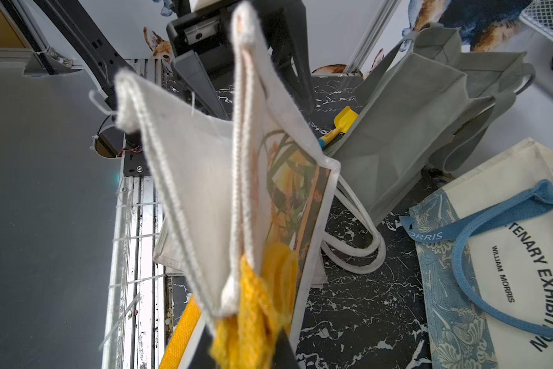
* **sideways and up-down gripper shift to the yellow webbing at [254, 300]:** Right 0.2 cm, up 2.9 cm.
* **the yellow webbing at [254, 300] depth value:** 6.4 cm.
